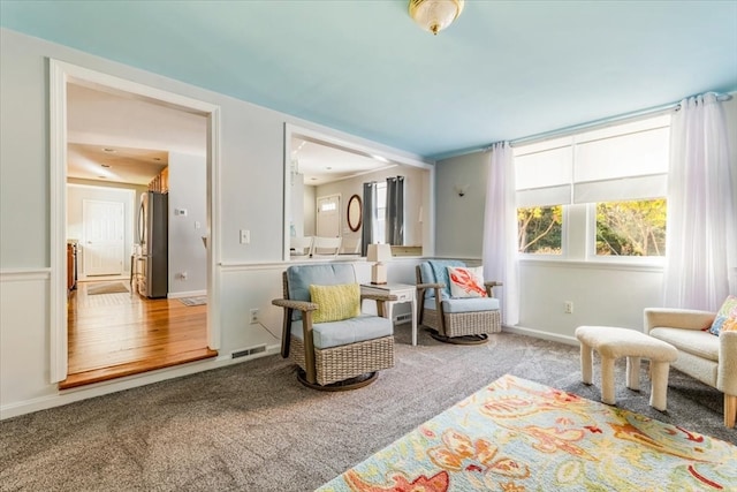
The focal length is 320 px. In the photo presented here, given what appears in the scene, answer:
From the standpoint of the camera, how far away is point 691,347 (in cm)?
217

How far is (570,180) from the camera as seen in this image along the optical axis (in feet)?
11.9

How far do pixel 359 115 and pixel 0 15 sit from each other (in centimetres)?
249

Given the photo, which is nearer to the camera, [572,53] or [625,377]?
[572,53]

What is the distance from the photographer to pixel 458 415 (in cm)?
203

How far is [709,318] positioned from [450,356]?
1992 millimetres

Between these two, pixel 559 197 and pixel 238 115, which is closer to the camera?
pixel 238 115

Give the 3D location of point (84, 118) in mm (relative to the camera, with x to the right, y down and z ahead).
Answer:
(-3256, -1466, 3670)

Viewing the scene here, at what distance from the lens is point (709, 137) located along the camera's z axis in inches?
106

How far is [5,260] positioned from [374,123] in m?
3.12

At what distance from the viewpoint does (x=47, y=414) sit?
6.57 ft

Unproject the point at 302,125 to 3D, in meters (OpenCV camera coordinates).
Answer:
(-0.70, -1.28, 3.38)

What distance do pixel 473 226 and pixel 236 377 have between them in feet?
11.1

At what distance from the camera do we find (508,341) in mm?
3625

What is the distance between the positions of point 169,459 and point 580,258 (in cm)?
401

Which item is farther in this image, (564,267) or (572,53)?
(564,267)

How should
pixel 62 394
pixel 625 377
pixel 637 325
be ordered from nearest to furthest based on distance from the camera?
pixel 62 394
pixel 625 377
pixel 637 325

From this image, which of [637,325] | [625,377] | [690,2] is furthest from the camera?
[637,325]

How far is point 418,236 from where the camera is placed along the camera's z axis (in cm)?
551

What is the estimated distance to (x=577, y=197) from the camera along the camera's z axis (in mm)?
3557

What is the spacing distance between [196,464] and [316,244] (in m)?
3.08

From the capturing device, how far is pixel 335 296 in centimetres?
264

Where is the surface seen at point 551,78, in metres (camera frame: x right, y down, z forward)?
(1.43, -1.31, 2.51)
